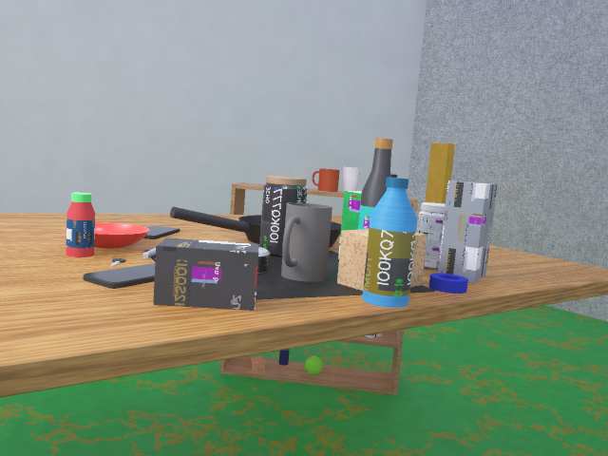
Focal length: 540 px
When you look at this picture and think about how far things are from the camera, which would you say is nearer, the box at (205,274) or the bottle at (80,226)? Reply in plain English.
From the camera's viewpoint, the closer of the box at (205,274) and the bottle at (80,226) is the box.
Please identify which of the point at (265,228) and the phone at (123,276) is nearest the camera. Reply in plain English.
Measured from the camera, the closer of the point at (265,228) and the phone at (123,276) is the phone at (123,276).
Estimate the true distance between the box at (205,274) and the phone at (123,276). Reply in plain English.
Measured point to point, the box at (205,274) and the phone at (123,276) are 0.158 metres apart.
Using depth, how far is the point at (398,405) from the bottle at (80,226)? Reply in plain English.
Measured point to point, the point at (398,405) and the bottle at (80,226) are 1.649 metres apart.
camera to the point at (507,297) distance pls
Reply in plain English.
The distance between the lens and the point at (507,297) is 0.862 metres.
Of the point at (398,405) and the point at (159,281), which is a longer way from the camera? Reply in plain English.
Depth comparison of the point at (398,405) and the point at (159,281): the farther is the point at (398,405).
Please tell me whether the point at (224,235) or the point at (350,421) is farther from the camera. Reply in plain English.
Out of the point at (224,235) and the point at (350,421), the one further from the camera is the point at (350,421).
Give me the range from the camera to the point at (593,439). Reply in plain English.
The scene depth at the point at (593,439) is 2.010 metres.
